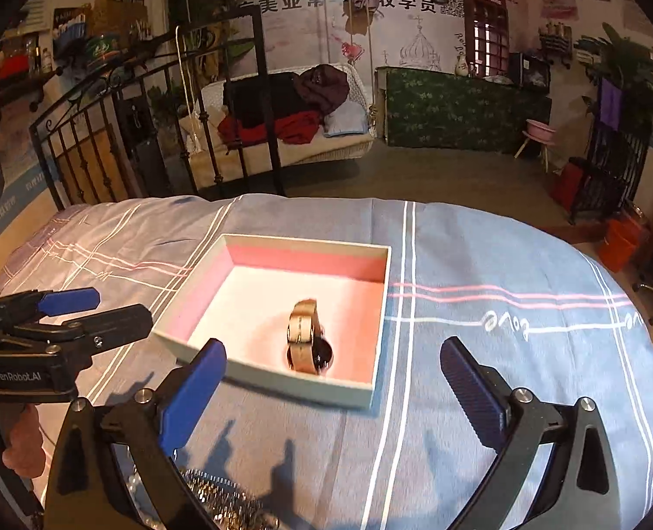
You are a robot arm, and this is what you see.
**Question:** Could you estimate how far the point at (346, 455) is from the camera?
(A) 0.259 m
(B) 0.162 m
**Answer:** B

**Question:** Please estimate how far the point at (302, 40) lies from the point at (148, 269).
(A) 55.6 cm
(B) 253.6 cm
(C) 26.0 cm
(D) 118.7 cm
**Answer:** B

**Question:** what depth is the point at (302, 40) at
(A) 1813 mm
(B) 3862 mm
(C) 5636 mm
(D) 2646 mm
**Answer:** A

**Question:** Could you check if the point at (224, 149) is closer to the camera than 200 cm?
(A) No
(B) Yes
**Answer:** B

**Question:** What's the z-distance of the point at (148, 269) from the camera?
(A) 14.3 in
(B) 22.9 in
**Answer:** A

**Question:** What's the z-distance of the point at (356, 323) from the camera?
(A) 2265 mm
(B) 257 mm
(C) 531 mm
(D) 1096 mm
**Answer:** B

